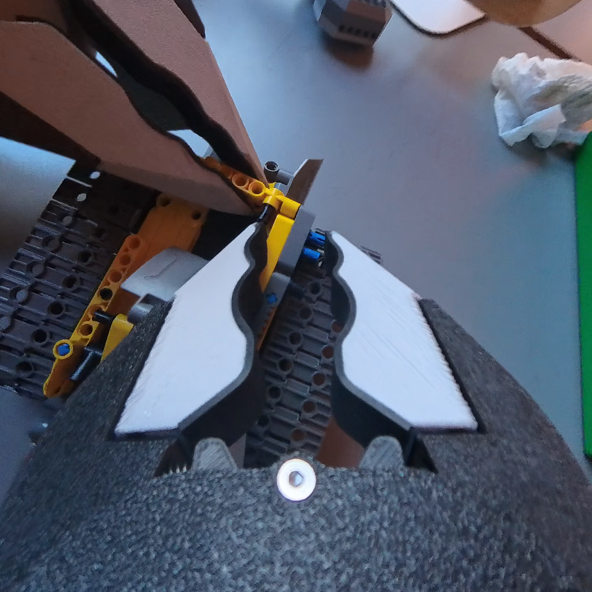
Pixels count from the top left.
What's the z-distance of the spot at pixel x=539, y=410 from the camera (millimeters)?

68 mm, roughly.

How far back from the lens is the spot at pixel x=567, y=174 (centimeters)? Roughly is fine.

28 cm or so.

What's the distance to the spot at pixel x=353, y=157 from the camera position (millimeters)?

It's 252 mm away.

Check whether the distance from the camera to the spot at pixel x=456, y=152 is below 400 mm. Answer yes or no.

Yes.

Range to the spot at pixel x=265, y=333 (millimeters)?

Estimated at 142 mm.

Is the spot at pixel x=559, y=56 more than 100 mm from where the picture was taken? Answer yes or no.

Yes.

